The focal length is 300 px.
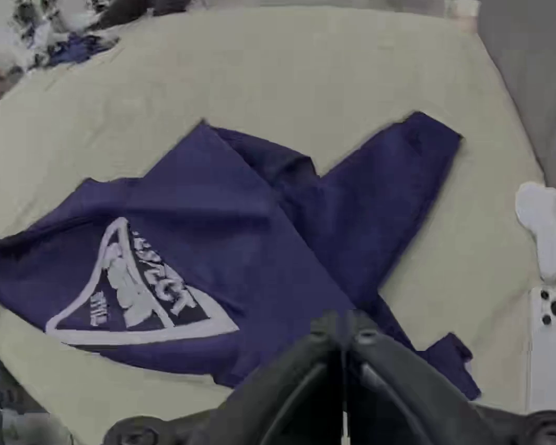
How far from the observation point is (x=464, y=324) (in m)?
0.260

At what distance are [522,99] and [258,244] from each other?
0.520 metres

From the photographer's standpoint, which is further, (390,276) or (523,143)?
(523,143)

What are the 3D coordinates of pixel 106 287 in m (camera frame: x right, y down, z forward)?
(-0.214, 0.084, 0.334)

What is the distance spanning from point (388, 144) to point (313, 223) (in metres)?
0.164

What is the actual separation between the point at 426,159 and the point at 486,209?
0.363 ft

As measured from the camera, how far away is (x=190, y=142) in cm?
41.9

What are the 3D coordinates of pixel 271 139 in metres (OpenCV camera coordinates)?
(-0.012, -0.128, 0.455)

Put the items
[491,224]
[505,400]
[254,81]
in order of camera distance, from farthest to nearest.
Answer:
1. [254,81]
2. [491,224]
3. [505,400]

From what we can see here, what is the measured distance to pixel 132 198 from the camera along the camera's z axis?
372 mm

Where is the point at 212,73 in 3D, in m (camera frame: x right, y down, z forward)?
(-0.161, -0.324, 0.610)

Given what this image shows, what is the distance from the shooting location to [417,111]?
0.433m

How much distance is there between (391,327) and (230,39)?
2.616ft

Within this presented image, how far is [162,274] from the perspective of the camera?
330 millimetres

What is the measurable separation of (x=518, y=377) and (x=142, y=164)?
0.595 metres

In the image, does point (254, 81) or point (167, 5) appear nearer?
point (254, 81)

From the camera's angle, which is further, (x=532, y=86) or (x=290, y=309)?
(x=532, y=86)

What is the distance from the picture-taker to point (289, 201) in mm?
356

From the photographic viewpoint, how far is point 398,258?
0.316 metres

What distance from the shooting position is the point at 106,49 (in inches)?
34.76

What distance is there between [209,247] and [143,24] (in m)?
1.183

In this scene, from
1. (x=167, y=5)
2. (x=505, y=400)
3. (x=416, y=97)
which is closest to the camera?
(x=505, y=400)

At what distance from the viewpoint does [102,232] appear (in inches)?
14.48
